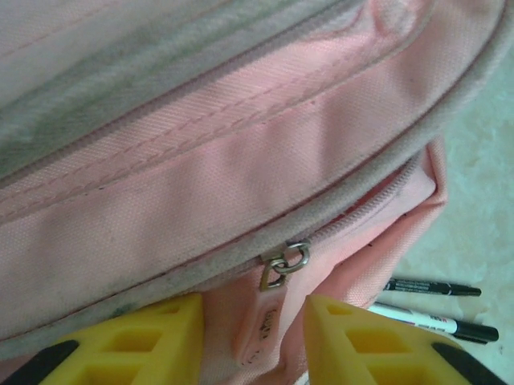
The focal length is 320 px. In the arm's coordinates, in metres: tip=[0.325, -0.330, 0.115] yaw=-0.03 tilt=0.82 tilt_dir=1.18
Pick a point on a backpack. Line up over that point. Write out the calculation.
Backpack: pixel (239, 152)
Spot straight below the gripper: (254, 310)
Offset right in the image ≈ -0.015 m
Offset up in the image ≈ 0.038 m
Image right, in the arm's axes = (cos(yaw), sin(yaw)) = (cos(-0.03), sin(-0.03)) = (1.000, -0.030)
Image up, in the arm's axes = (-sin(yaw), cos(yaw)) = (0.030, 1.000)
Move = offset right × image right + offset up × image up = -0.015 × (1.000, -0.030) + 0.038 × (0.030, 1.000) = (-0.014, 0.038) m
Goal = tip + move = (0.325, -0.330) + (-0.014, 0.038) = (0.311, -0.292) m
Length of the move = √((-0.014)² + 0.038²) = 0.040 m
Already lined up (within 0.02 m)? 0.040 ≥ 0.02, so no
